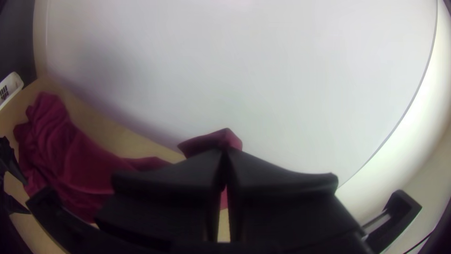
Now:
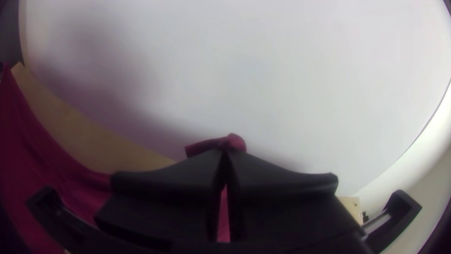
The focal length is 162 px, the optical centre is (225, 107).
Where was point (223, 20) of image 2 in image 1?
[226, 90]
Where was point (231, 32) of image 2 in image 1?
[229, 96]
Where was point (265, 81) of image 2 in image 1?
[246, 121]
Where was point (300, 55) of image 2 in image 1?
[265, 108]
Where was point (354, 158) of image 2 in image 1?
[311, 168]
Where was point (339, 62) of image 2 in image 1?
[289, 111]
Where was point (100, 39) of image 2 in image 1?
[143, 84]
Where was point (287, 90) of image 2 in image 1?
[258, 125]
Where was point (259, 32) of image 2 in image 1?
[243, 97]
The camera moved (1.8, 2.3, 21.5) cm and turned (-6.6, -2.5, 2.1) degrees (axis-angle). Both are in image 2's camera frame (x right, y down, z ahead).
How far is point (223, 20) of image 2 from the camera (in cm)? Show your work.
Same point in image 1: (226, 90)
Lens distortion: too large to triangulate
Depth by eye ≈ 19.5 cm
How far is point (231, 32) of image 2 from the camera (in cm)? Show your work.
Same point in image 1: (229, 96)
Lens distortion: too large to triangulate
Depth by eye ≈ 20.4 cm
